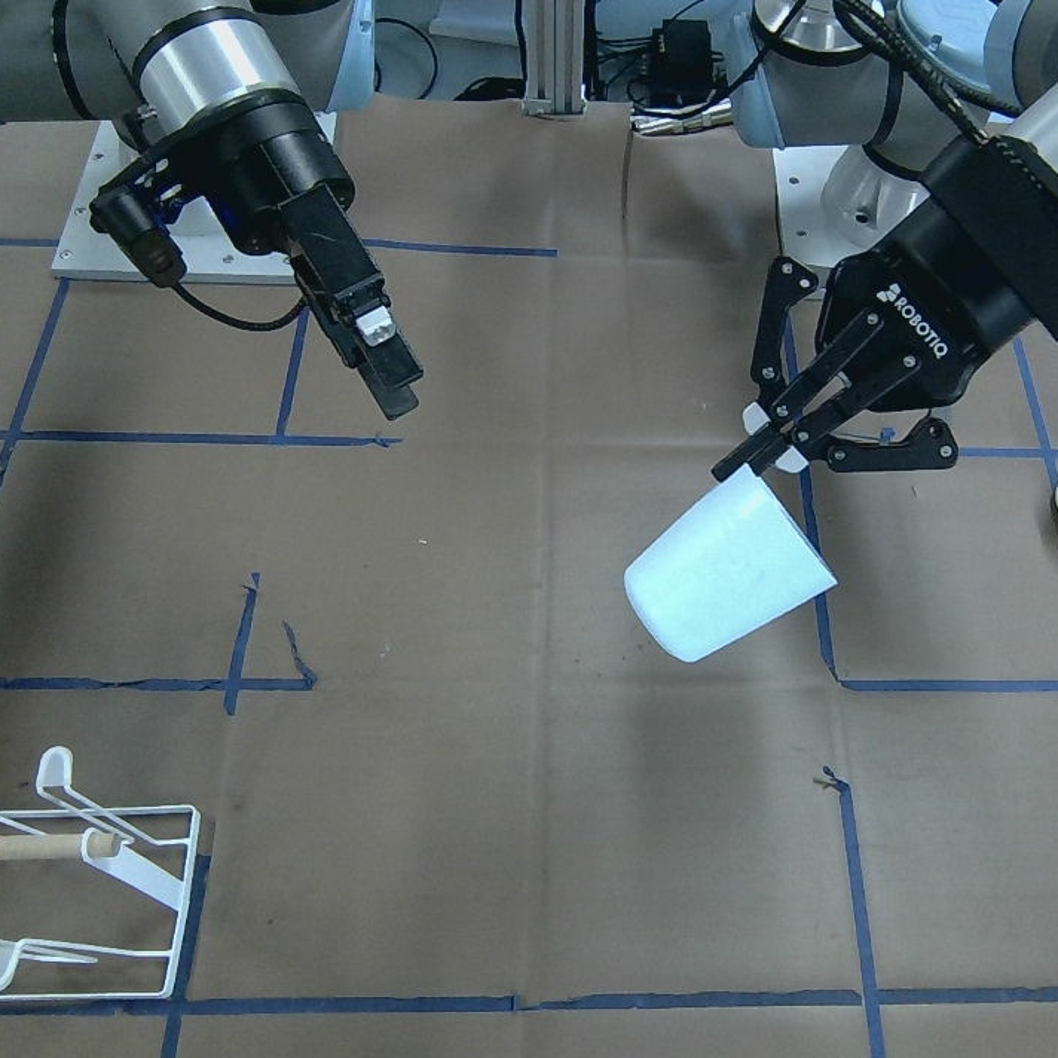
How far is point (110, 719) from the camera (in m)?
0.821
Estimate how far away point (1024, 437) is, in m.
1.001
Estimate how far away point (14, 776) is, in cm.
78.9
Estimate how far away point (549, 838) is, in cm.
79.1
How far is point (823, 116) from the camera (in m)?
0.950
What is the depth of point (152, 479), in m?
0.936
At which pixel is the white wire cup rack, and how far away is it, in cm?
(69, 898), 75.0 cm
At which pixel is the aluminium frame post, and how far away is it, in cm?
(553, 20), 109.2 cm
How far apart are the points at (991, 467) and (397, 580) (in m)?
0.563
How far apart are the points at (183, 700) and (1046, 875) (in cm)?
69.2
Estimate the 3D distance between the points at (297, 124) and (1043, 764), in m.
0.713
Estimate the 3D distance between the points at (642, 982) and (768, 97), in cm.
74.7
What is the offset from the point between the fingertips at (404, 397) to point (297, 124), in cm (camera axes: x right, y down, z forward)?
-5.0, -14.2, -3.6
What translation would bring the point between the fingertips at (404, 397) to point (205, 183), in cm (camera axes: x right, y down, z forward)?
-10.2, -11.3, -2.8
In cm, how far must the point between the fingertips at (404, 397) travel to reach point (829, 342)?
24.9
